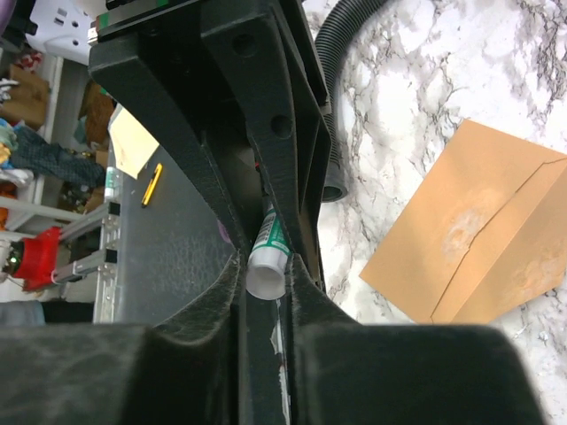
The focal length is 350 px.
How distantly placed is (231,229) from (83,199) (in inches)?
92.01

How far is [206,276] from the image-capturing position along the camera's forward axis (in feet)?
1.929

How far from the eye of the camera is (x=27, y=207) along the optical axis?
5.722 ft

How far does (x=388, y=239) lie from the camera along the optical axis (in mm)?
415

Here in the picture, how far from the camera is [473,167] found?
1.228ft

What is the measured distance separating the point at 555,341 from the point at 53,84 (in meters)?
2.568

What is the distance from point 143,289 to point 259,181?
0.597m

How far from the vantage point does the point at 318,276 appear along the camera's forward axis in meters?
0.174

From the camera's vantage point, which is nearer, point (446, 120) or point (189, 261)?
point (446, 120)

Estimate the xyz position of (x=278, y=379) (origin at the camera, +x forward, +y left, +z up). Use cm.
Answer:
(46.0, 1.0, -21.9)

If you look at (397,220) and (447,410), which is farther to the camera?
(397,220)

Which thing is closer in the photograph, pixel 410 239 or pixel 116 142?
pixel 410 239

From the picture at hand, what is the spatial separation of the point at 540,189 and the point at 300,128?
11.80 inches

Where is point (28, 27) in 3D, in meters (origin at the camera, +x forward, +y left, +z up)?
(0.344, 0.258, 0.189)

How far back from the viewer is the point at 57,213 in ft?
6.019

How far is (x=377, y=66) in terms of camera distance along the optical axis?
19.03 inches

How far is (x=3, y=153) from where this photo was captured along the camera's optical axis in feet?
5.511

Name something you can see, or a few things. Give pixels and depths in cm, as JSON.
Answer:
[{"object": "glue stick", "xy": [268, 252], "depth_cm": 14.7}, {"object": "envelope", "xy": [469, 239], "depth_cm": 36.0}]
